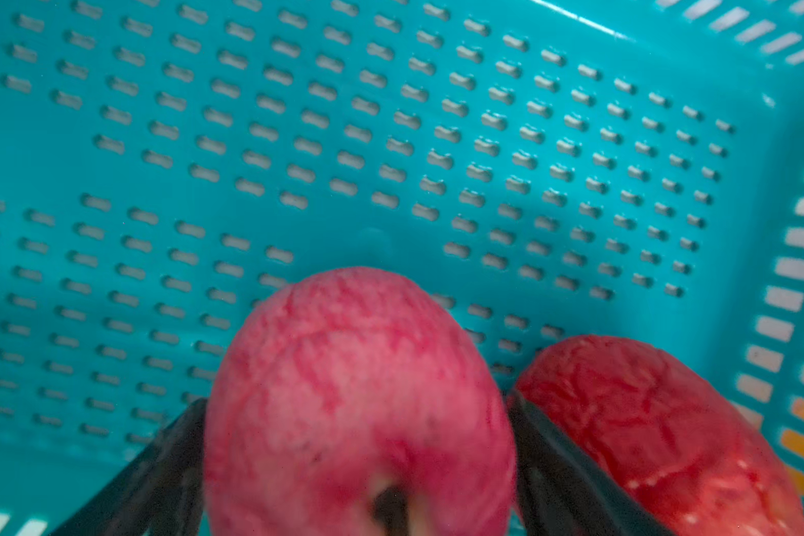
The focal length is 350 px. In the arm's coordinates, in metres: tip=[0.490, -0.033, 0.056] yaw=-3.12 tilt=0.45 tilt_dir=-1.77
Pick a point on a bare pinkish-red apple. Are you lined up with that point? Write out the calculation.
Bare pinkish-red apple: at (357, 374)
Spot straight below the gripper: (358, 369)
Gap right in the image ~ -0.005 m
Gap up in the image ~ 0.027 m
Image right, in the arm's axes = (cos(yaw), sin(yaw)) = (cos(-3.12), sin(-3.12)) = (-1.000, -0.022)
Image up, in the arm's axes = (-sin(yaw), cos(yaw)) = (0.022, -1.000)
Move = gap right * image right + gap up * image up = -0.005 * (-1.000, -0.022) + 0.027 * (0.022, -1.000) = (0.006, -0.027) m
Goal = tip + move = (0.490, -0.033) + (0.006, -0.027) = (0.496, -0.060) m
Distance to move = sqrt(0.006**2 + (-0.027)**2) = 0.028 m
Lined up (within 0.02 m)? 0.028 >= 0.02, so no
